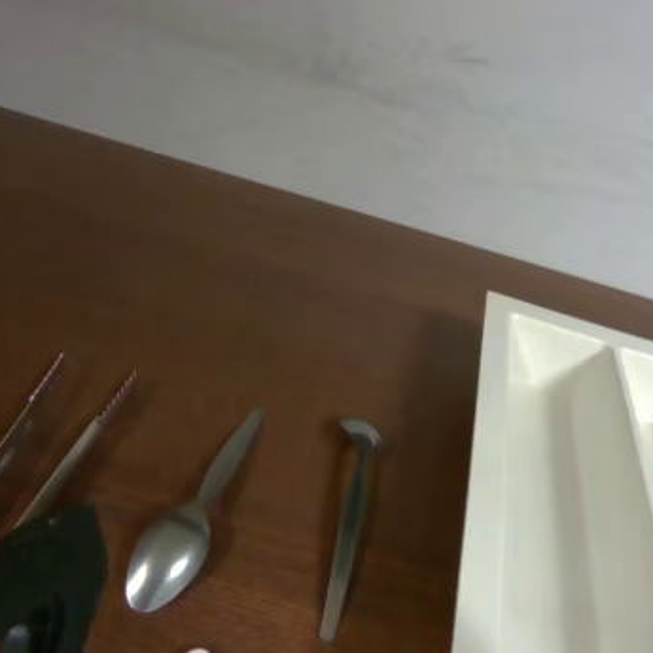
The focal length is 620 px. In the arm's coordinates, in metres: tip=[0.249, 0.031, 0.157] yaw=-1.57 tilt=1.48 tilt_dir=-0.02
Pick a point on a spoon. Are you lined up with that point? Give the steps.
Spoon: pixel (173, 546)
Spot straight below the gripper: below the picture
Offset right in the picture ≈ -0.056 m
Offset up in the picture ≈ 0.103 m
Picture right, in the arm's axes = (cos(yaw), sin(yaw)) = (cos(-1.57), sin(-1.57)) = (0.001, -1.000)
Picture up, in the arm's axes = (-sin(yaw), cos(yaw)) = (1.000, 0.001)
Move = offset right × picture right + offset up × picture up = -0.056 × (0.001, -1.000) + 0.103 × (1.000, 0.001) = (0.103, 0.056) m
Goal = tip + move = (0.249, 0.031) + (0.103, 0.056) = (0.352, 0.087) m
Length of the move = √(0.103² + 0.056²) = 0.117 m
Lined up (within 0.02 m)? 0.117 ≥ 0.02, so no
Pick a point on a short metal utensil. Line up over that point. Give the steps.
Short metal utensil: pixel (366, 438)
Spot straight below the gripper: below the picture
Offset right in the picture ≈ 0.023 m
Offset up in the picture ≈ 0.199 m
Picture right, in the arm's axes = (cos(yaw), sin(yaw)) = (cos(-1.57), sin(-1.57)) = (0.001, -1.000)
Picture up, in the arm's axes = (-sin(yaw), cos(yaw)) = (1.000, 0.001)
Move = offset right × picture right + offset up × picture up = 0.023 × (0.001, -1.000) + 0.199 × (1.000, 0.001) = (0.199, -0.023) m
Goal = tip + move = (0.249, 0.031) + (0.199, -0.023) = (0.448, 0.008) m
Length of the move = √(0.199² + (-0.023)²) = 0.200 m
Already lined up (within 0.02 m)? 0.200 ≥ 0.02, so no
